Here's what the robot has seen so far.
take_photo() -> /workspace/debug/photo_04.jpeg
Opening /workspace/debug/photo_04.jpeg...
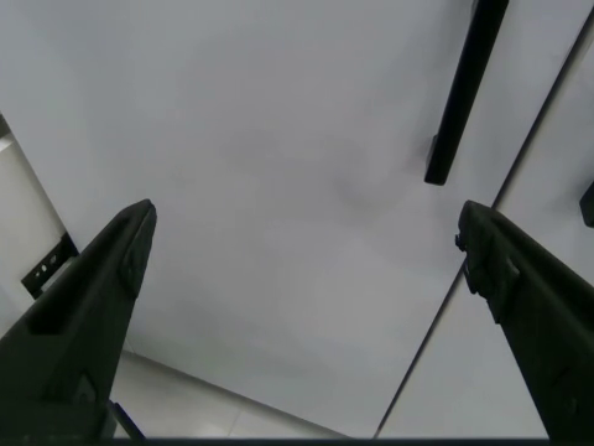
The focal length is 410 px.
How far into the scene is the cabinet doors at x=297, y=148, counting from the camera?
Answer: ~25 centimetres.
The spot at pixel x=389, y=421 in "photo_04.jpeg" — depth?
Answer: ~49 centimetres.
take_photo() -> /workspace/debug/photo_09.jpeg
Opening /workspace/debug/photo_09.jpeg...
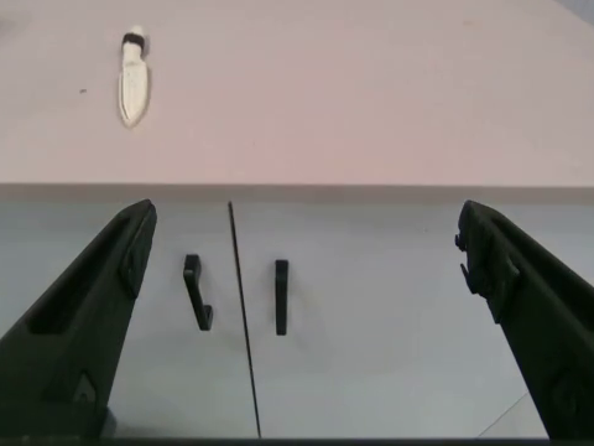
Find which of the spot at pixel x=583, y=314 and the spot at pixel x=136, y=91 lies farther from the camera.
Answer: The spot at pixel x=136, y=91.
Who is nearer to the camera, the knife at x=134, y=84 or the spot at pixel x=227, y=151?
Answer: The spot at pixel x=227, y=151.
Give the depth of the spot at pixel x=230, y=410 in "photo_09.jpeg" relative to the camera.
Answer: ~67 centimetres.
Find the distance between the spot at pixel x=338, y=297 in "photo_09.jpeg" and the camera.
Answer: ~41 centimetres.
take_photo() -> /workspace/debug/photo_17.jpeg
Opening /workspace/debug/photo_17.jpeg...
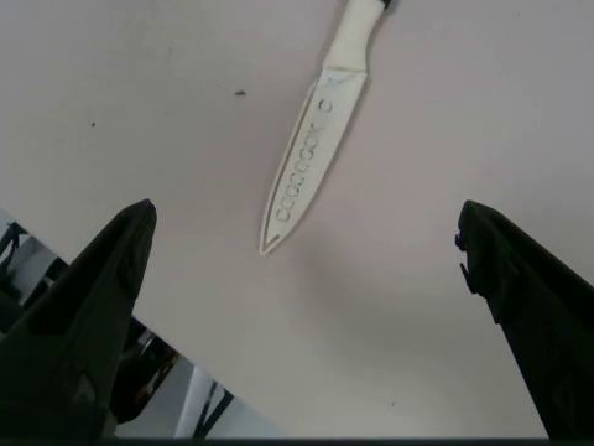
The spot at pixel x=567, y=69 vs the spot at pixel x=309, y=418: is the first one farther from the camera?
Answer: No.
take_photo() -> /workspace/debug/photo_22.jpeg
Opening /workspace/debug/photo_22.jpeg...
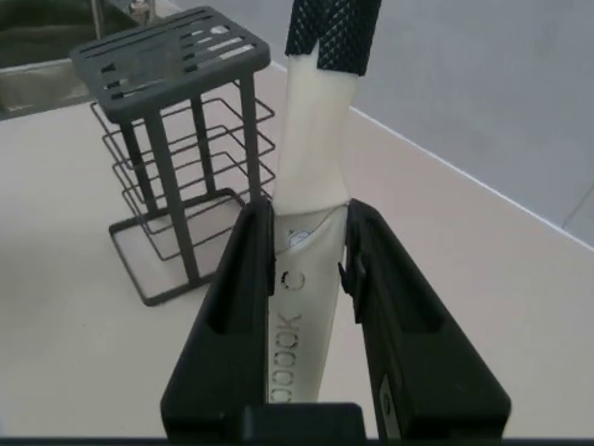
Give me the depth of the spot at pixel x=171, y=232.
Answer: ~39 centimetres.
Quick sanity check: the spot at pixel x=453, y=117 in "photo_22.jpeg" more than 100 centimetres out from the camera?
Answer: No.
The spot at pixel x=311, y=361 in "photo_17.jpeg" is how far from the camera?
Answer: ~23 centimetres.
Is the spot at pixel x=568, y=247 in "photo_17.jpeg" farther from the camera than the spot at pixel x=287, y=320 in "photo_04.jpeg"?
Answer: No.
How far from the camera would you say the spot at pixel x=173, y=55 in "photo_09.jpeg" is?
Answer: ~40 centimetres.
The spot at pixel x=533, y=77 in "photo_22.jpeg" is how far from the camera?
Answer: ~47 centimetres.
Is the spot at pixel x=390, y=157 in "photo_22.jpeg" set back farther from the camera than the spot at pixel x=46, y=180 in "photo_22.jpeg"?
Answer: Yes.
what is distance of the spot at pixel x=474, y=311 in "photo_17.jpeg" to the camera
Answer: ~21 centimetres.
